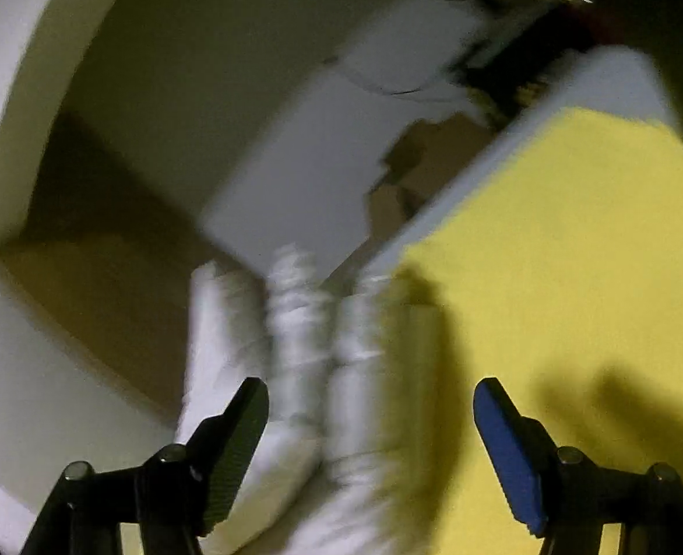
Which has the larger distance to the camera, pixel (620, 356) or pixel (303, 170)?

pixel (303, 170)

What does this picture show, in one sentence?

A robot gripper's two open fingers are held near a whitish, puffy, folded item beside a bright yellow surface in a dim room.

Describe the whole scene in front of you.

The view is tilted and blurry, with a bright yellow, cloth-like surface filling much of the right side and a whitish, puffy, folded item beside it. Two dark gripper fingers reach in from the bottom, the right one with a blue inner face. Behind are a brown floor area, pale walls, a brown box-like object and some dark clutter with a cable.

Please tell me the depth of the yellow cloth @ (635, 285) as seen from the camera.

16.1 cm

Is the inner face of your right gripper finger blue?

Yes, it's blue.

